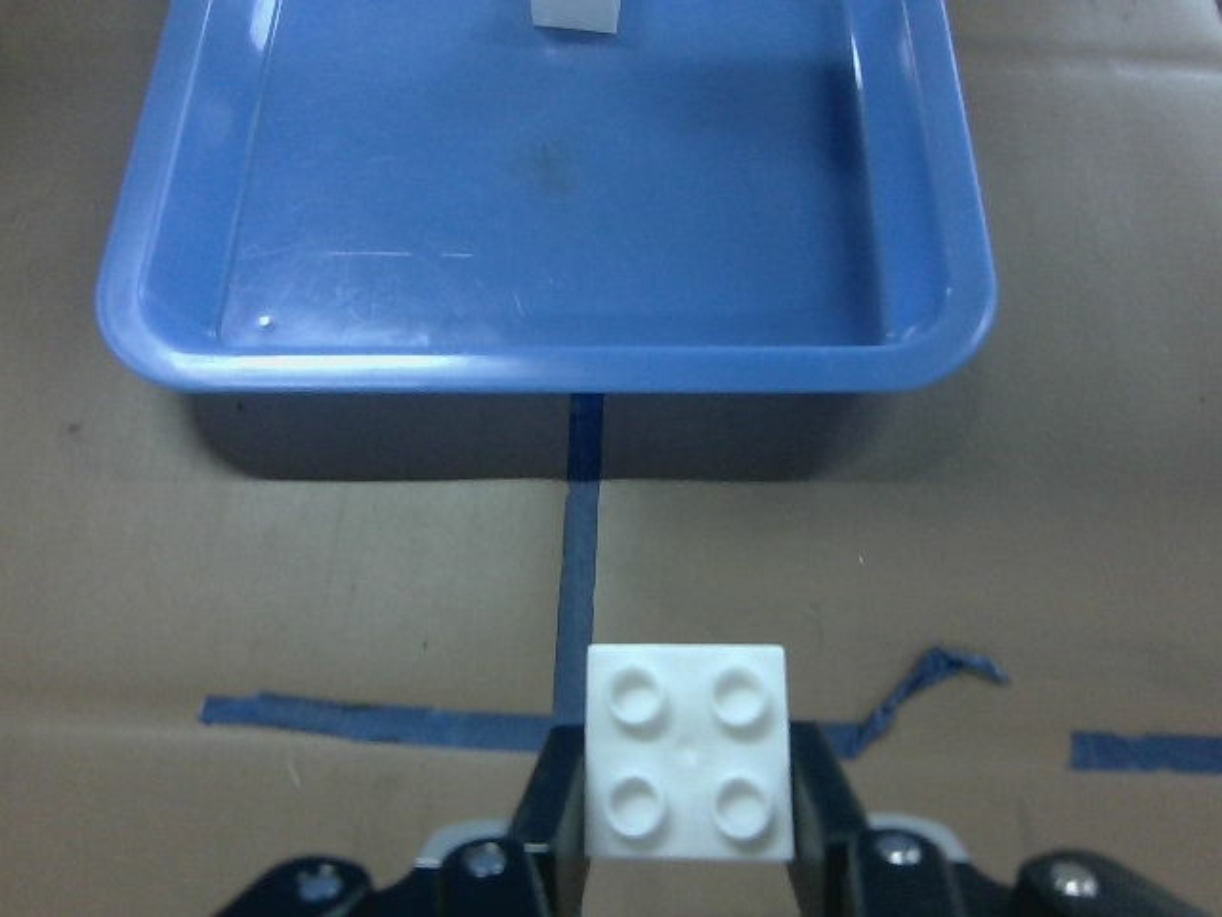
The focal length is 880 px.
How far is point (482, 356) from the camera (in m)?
0.248
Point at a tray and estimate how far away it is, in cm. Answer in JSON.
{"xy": [405, 195], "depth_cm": 30.8}
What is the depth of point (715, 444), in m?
0.271
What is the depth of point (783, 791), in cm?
13.2
